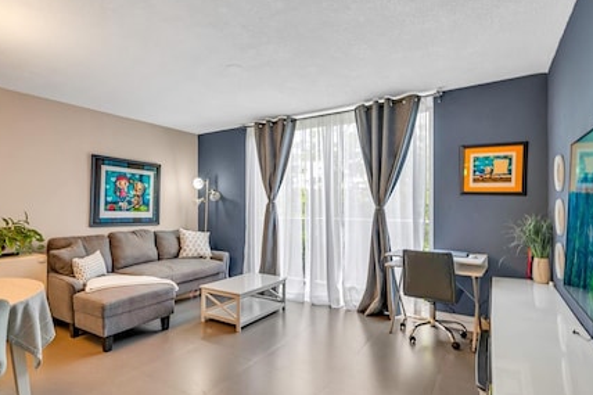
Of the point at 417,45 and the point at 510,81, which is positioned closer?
the point at 417,45

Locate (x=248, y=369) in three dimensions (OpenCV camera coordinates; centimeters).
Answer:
(-40, 137, 257)

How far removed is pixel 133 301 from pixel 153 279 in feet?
1.54

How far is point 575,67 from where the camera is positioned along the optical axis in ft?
7.81

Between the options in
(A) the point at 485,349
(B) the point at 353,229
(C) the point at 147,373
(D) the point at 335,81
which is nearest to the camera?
(C) the point at 147,373

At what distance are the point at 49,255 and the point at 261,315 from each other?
2.46 m

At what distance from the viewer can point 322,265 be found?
15.1 ft

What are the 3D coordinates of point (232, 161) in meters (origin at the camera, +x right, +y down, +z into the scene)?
(-1.11, -0.59, 5.43)

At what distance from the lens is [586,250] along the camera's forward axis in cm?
189

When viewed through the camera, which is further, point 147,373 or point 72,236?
point 72,236

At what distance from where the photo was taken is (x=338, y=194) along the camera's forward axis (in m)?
4.51

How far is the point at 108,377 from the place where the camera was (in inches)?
89.3

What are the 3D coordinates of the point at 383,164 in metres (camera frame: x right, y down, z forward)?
(0.96, -0.38, 4.13)

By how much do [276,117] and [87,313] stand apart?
11.3 ft

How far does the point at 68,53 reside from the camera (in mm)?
2573

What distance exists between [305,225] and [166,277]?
201cm

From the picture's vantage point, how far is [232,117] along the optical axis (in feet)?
15.6

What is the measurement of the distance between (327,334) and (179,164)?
3624 mm

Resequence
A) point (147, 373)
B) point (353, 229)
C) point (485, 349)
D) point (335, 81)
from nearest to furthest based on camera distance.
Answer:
1. point (147, 373)
2. point (485, 349)
3. point (335, 81)
4. point (353, 229)

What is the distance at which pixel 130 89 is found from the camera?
3.47 metres

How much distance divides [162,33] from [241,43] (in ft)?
1.97

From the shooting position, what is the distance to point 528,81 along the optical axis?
3.63 meters

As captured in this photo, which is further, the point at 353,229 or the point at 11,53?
the point at 353,229
